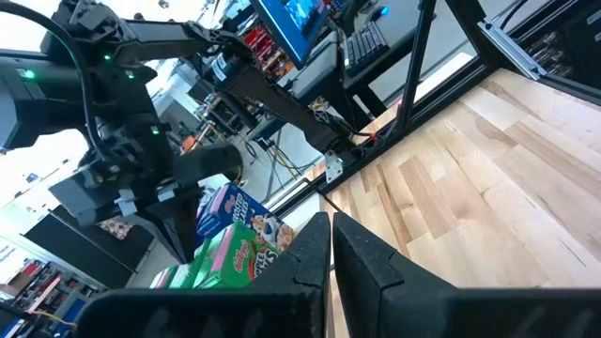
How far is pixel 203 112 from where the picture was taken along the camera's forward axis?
16.888 feet

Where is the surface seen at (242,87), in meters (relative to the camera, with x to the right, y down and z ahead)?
(-0.107, -0.149, 0.539)

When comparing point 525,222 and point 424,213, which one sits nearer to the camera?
point 525,222

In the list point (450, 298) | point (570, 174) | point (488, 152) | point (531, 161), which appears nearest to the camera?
point (450, 298)

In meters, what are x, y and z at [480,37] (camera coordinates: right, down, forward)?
(0.339, -0.258, 0.577)

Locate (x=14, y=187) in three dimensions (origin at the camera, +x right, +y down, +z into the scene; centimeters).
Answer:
(-419.5, 22.5, 437.4)

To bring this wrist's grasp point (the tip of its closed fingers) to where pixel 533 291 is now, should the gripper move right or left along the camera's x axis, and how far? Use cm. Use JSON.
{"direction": "right", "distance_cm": 1.7}

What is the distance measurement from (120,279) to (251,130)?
4963 millimetres

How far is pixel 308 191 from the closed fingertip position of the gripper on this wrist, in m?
0.715

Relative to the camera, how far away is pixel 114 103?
284mm

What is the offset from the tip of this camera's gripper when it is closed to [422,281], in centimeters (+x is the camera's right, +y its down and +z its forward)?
(1.4, 0.3, -4.9)

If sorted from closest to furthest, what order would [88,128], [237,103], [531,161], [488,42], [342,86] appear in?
[88,128]
[531,161]
[488,42]
[342,86]
[237,103]

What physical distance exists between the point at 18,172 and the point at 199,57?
5648 mm

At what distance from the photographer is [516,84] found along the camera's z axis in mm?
543

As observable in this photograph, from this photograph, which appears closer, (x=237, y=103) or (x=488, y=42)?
(x=488, y=42)

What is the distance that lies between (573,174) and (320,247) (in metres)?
0.435

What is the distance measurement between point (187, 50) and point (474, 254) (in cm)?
48.4

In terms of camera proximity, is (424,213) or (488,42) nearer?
(424,213)

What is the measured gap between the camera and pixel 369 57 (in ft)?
3.291

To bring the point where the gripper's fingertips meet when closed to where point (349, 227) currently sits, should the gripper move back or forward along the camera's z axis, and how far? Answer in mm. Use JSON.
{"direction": "back", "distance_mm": 20}

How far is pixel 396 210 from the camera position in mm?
548

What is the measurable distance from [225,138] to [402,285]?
17.691ft

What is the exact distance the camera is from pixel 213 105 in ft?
16.933

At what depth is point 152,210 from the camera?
290 mm

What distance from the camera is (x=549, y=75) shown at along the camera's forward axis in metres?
0.497

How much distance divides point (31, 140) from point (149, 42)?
0.178 m

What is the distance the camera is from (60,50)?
26.1 centimetres
